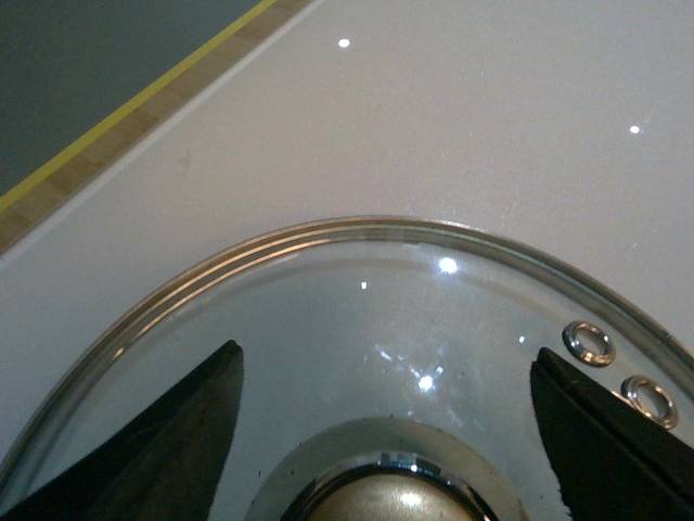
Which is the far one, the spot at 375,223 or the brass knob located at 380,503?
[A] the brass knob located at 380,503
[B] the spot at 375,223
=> B
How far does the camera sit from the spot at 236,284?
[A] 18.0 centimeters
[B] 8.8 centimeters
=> A
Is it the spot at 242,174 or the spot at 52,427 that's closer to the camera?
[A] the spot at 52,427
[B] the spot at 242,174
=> A
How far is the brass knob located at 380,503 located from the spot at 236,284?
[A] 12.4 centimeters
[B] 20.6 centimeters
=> A
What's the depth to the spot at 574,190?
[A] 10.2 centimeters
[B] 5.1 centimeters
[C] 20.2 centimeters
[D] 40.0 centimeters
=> C
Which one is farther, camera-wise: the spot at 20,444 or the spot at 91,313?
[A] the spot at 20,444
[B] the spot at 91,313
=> B
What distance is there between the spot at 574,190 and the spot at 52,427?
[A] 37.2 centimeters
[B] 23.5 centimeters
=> B
